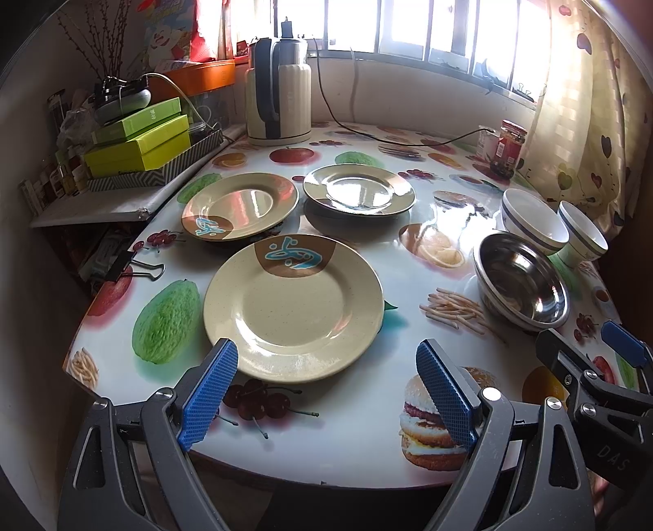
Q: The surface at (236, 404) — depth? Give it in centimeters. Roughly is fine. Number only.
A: 15
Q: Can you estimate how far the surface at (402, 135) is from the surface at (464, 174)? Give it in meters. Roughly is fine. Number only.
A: 0.23
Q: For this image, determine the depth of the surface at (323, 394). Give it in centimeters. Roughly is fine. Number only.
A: 16
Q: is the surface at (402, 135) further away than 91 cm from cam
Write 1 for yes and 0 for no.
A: 0
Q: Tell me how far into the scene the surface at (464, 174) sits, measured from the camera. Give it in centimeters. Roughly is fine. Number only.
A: 43
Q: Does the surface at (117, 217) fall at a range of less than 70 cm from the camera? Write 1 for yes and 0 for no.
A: 1
